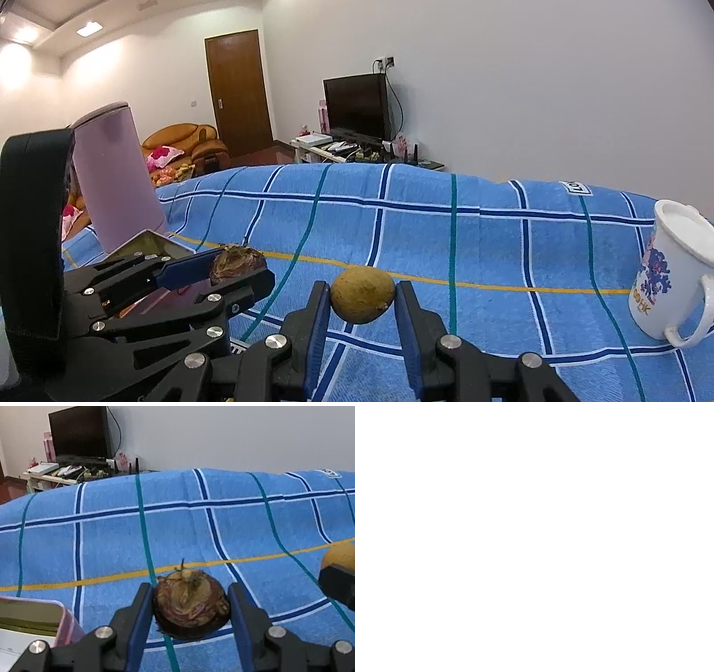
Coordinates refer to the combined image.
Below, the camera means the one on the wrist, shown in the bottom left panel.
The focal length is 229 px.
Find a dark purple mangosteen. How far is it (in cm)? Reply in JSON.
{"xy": [191, 605], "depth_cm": 10.2}
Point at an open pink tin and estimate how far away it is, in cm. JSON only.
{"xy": [63, 619], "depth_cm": 11.8}
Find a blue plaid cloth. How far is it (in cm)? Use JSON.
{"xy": [235, 515], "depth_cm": 26.9}
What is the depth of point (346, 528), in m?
0.284
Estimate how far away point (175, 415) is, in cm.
127.0
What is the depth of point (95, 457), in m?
1.574
